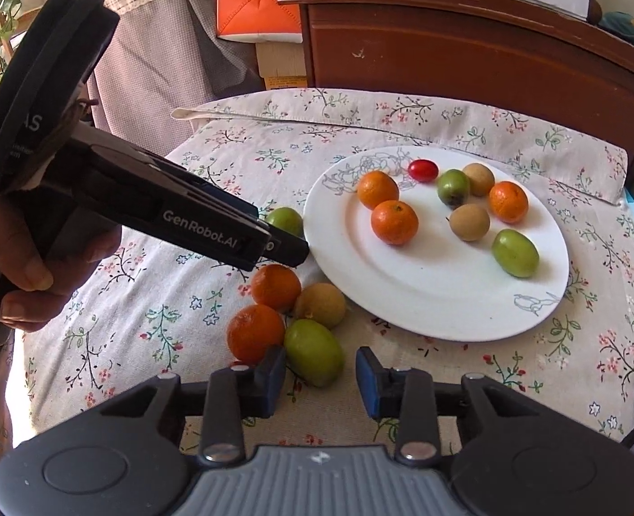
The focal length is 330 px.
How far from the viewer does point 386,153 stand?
0.291m

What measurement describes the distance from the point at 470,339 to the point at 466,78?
0.968 ft

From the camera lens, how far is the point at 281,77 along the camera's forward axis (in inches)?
21.22

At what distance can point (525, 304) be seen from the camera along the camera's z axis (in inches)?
6.96

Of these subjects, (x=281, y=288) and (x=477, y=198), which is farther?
(x=477, y=198)

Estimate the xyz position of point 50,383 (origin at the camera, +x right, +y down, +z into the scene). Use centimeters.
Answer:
(-19.7, 8.9, 17.5)

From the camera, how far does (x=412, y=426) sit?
64 mm

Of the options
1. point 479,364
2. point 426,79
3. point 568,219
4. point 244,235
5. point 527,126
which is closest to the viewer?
point 244,235

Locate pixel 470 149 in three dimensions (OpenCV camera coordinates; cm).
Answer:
(16.4, -11.9, 32.1)

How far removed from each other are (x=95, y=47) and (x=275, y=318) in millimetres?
151

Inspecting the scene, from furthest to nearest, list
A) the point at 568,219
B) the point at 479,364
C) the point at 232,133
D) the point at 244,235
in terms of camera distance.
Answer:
the point at 232,133
the point at 568,219
the point at 479,364
the point at 244,235

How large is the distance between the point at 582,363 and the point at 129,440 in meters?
0.234

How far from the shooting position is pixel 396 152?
0.962ft

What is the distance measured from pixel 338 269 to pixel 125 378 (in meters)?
0.152

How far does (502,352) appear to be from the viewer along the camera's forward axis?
0.560ft

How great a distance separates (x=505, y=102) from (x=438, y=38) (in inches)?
4.04

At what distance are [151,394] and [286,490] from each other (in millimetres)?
49

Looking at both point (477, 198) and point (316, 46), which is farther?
point (316, 46)

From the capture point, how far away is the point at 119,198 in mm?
102

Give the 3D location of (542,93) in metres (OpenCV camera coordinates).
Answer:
(0.246, -0.186, 0.275)

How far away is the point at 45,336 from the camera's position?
0.201 m

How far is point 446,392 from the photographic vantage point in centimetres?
8.5
